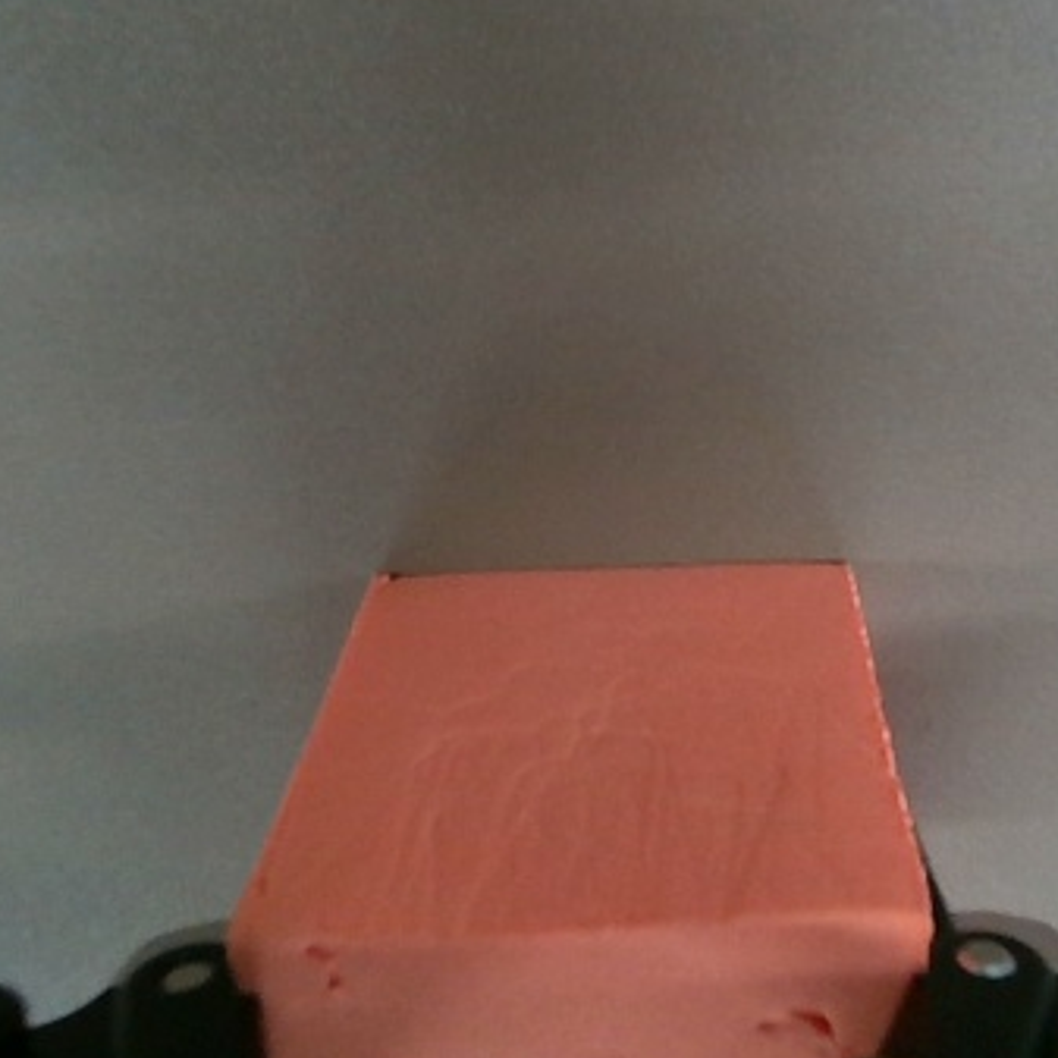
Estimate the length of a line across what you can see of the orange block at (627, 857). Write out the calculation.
Actual size ≈ 6.2 cm
Edges: (262, 857), (918, 857)
Size in pixels = 918 - 262 = 656 px
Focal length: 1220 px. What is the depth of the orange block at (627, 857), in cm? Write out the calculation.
Depth = focal length × actual size / size in pixels = 1220 × 6.2 / 656 = 11.5 cm
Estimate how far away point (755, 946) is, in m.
0.11
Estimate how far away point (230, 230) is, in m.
0.14
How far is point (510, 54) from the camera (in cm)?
13.3
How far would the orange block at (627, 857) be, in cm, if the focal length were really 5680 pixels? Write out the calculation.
Depth = focal length × actual size / size in pixels = 5680 × 6.2 / 656 = 53.7 cm
